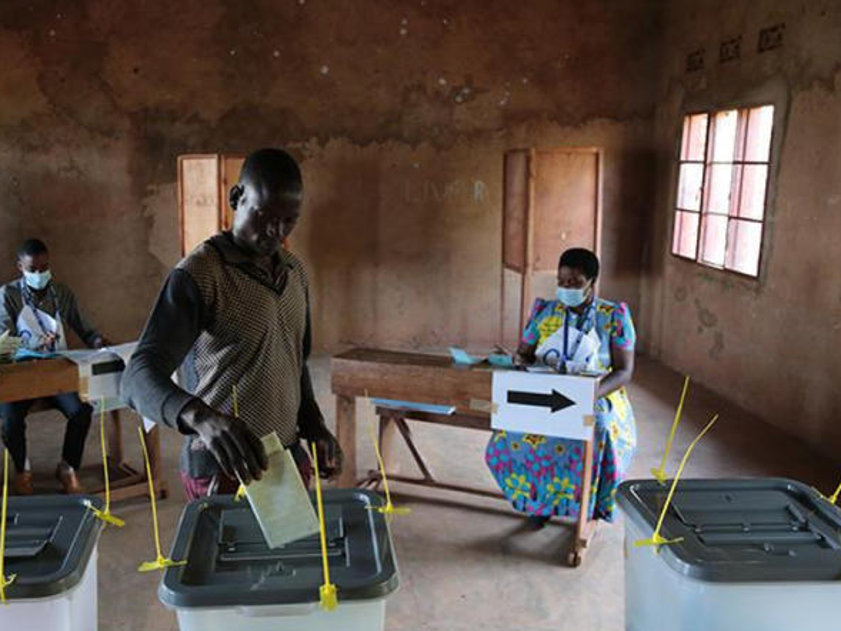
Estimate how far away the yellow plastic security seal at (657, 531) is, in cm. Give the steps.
Endpoints: (717, 415), (643, 547)
True size ≈ 27.4 cm
Apparent size = √((717 - 643)² + (547 - 415)²) = 151 px
Focal length ≈ 820 px
Distance from the camera = focal length × true size / apparent size = 820 × 27.4 / 151 = 148.8 cm
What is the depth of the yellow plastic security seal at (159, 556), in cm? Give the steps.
Endpoints: (142, 427), (143, 572)
True size ≈ 24.4 cm
Apparent size = √((143 - 142)² + (572 - 427)²) = 145 px
Distance from the camera = focal length × true size / apparent size = 820 × 24.4 / 145 = 138.0 cm
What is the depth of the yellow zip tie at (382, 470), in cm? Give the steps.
Endpoints: (376, 432), (408, 512)
True size ≈ 16.2 cm
Apparent size = √((408 - 376)² + (512 - 432)²) = 86 px
Distance from the camera = focal length × true size / apparent size = 820 × 16.2 / 86 = 154.5 cm
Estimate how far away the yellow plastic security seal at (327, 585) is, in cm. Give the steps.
Endpoints: (314, 444), (324, 609)
True size ≈ 26.0 cm
Apparent size = √((324 - 314)² + (609 - 444)²) = 165 px
Distance from the camera = focal length × true size / apparent size = 820 × 26.0 / 165 = 129.2 cm
